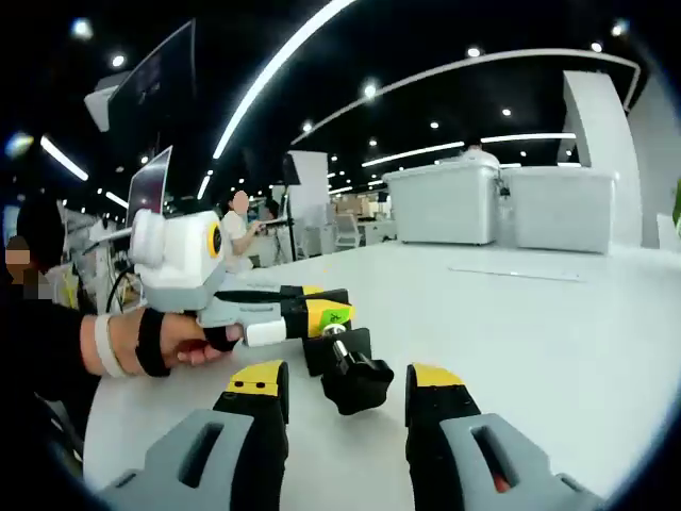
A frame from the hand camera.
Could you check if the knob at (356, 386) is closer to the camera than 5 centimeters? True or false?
False
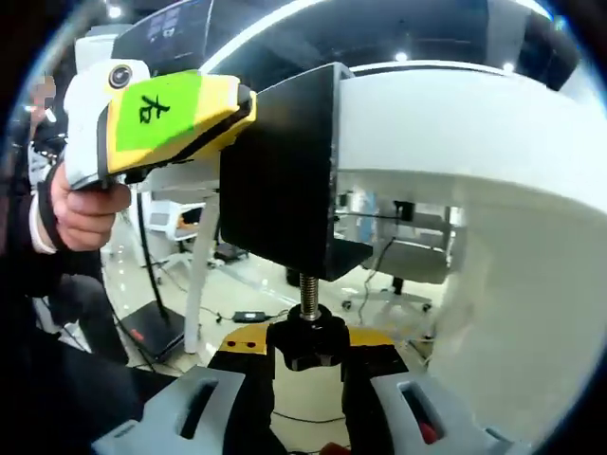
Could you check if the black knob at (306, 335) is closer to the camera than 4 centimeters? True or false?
False
